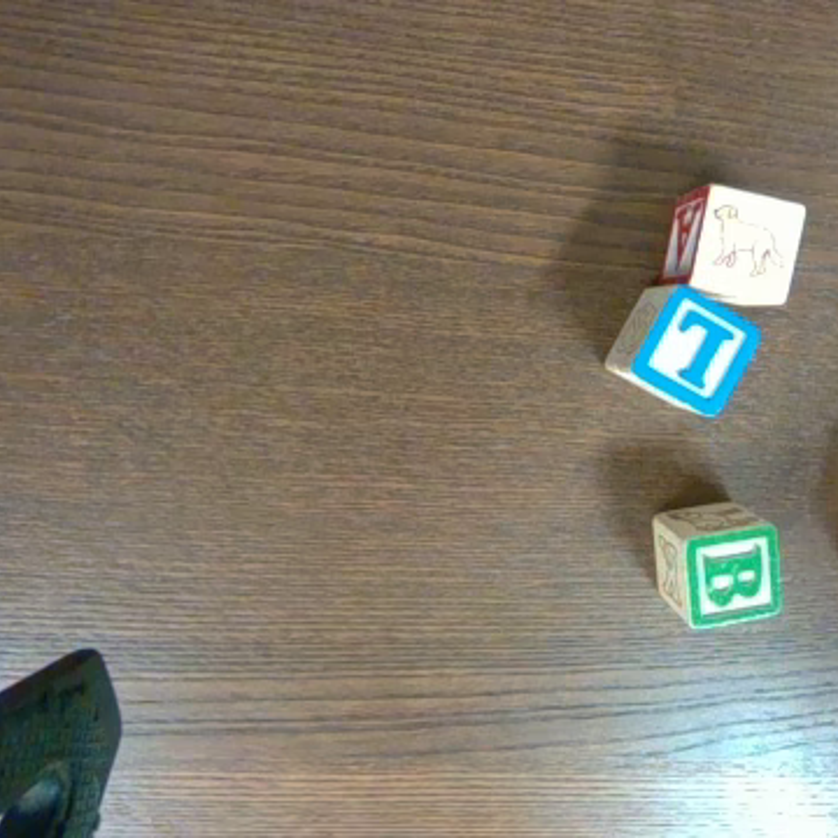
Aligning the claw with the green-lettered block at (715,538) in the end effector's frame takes 0.07 meters to the right and 0.06 meters down.
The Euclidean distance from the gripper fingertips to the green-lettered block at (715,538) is 0.15 meters.
